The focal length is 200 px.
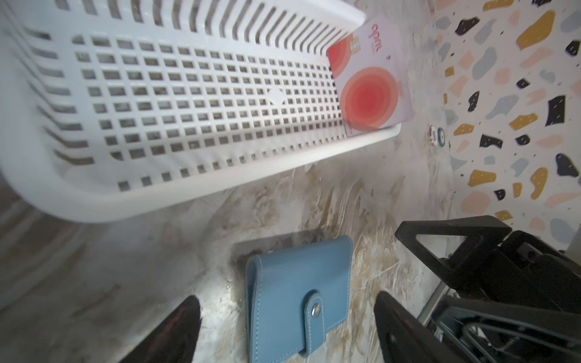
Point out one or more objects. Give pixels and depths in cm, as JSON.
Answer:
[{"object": "credit cards", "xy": [370, 90], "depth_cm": 19.4}, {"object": "white basket", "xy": [182, 186], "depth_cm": 8.2}]

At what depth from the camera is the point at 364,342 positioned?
229 millimetres

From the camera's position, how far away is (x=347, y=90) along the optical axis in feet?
0.68

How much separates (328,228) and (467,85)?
586mm

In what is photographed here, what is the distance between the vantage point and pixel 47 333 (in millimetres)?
85

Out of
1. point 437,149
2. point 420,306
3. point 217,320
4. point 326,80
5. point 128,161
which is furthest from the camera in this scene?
point 437,149

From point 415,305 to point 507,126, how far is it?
0.46m

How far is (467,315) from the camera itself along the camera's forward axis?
0.11m

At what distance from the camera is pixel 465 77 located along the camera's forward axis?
510 mm

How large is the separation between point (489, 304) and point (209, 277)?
0.15 metres

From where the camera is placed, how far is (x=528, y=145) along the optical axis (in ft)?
1.50

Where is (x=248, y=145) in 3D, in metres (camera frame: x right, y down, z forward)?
(-0.028, -0.031, 0.147)

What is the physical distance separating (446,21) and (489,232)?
61.6 cm

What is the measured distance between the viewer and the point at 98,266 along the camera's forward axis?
0.10 metres

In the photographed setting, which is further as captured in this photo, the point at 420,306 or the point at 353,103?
the point at 420,306

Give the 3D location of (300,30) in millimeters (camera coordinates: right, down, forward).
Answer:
(11, -123, 167)

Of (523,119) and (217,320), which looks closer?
(217,320)

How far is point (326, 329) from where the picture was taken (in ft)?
0.56
